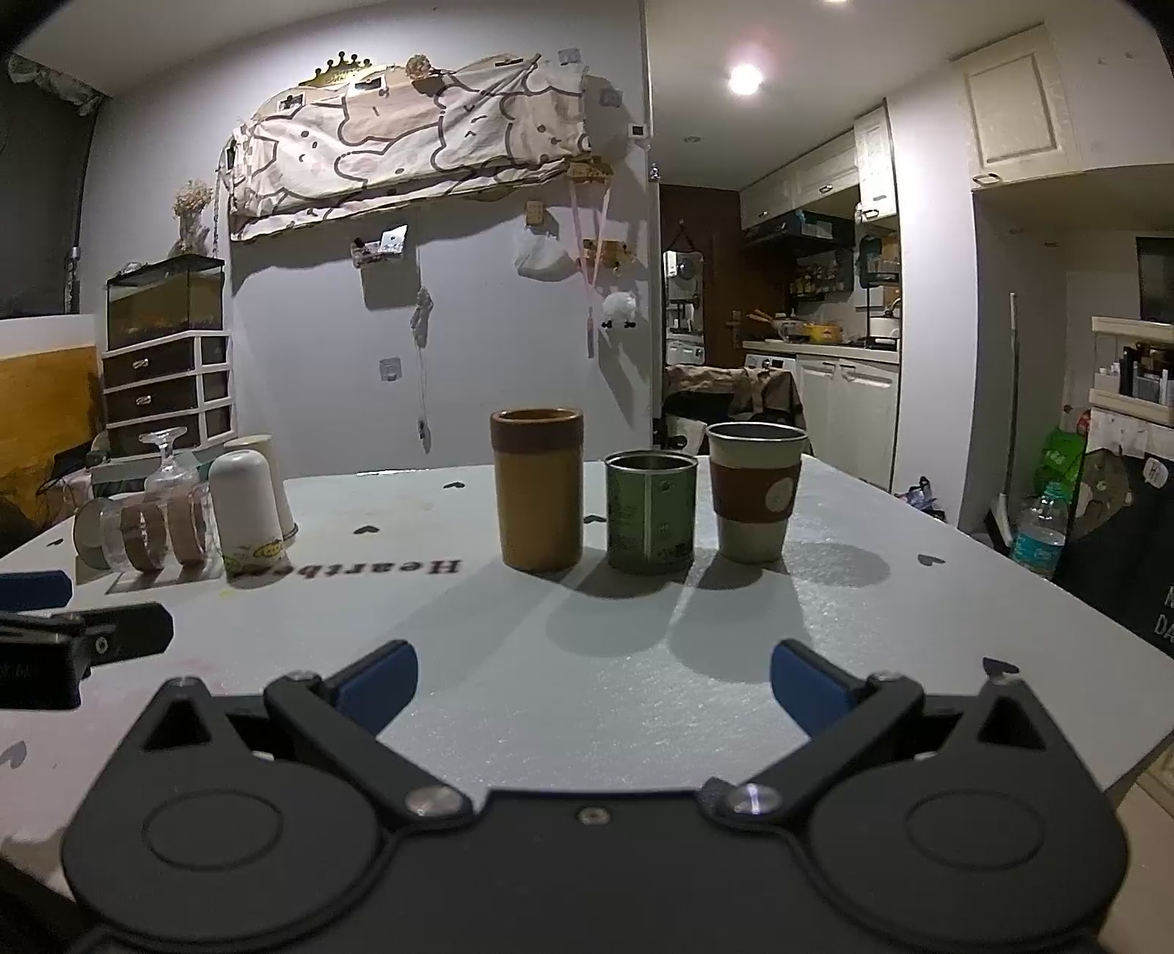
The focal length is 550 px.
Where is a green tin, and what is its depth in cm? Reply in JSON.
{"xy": [650, 511], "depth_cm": 40.2}
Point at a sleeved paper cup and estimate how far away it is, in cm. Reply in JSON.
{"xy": [755, 490], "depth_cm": 40.6}
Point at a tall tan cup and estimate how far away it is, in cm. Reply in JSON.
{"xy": [537, 489], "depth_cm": 41.0}
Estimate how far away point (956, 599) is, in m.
0.35
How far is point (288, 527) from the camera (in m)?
0.51
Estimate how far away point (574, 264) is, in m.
1.25
